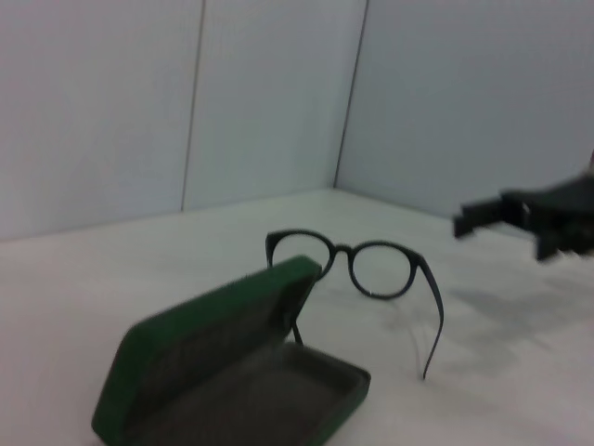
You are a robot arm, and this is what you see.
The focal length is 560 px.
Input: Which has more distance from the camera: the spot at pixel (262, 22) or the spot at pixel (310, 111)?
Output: the spot at pixel (310, 111)
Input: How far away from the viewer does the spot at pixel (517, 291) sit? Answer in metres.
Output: approximately 0.618m
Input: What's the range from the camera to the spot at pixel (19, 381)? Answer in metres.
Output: approximately 0.324m
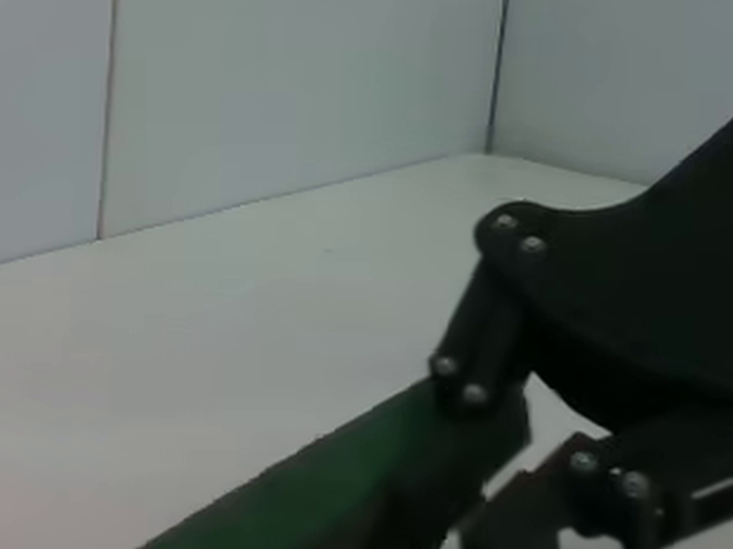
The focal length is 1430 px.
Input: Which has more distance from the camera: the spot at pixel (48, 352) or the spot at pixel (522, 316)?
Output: the spot at pixel (48, 352)
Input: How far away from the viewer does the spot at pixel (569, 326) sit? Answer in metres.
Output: approximately 0.297m
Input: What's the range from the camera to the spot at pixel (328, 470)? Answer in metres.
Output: approximately 0.276m
